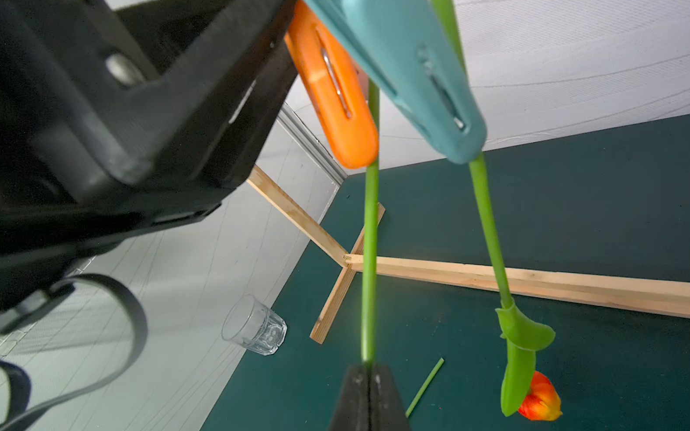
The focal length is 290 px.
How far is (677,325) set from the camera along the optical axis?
23.8 cm

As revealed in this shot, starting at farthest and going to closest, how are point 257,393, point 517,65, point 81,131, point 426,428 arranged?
point 257,393 → point 517,65 → point 426,428 → point 81,131

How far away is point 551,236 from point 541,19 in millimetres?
268

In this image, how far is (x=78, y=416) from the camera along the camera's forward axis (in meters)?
0.521

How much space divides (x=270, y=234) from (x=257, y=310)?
0.725ft

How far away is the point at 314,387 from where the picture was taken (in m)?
0.449

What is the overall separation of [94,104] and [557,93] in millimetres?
539

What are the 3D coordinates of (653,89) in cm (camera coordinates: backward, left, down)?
(-35.6, -39.7, -15.1)

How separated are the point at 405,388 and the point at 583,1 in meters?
0.490

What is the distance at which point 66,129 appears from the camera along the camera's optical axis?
0.247 feet

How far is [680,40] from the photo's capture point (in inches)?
12.41

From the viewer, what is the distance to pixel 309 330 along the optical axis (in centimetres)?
53.7

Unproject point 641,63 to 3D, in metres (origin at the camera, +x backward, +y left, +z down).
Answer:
(-0.348, -0.372, -0.177)

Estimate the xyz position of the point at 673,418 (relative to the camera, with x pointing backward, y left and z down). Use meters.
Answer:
(-0.209, -0.253, 0.146)

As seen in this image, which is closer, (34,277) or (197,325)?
(34,277)

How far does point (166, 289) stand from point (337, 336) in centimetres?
35.7

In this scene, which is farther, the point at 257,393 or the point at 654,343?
the point at 257,393

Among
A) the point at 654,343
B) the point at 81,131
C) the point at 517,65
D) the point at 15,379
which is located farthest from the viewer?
the point at 517,65

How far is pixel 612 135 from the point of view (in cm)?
39.2

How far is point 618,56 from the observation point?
1.170 feet

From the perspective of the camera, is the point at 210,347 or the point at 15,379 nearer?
the point at 15,379

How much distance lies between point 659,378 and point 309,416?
0.393 meters

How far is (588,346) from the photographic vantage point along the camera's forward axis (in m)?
0.268
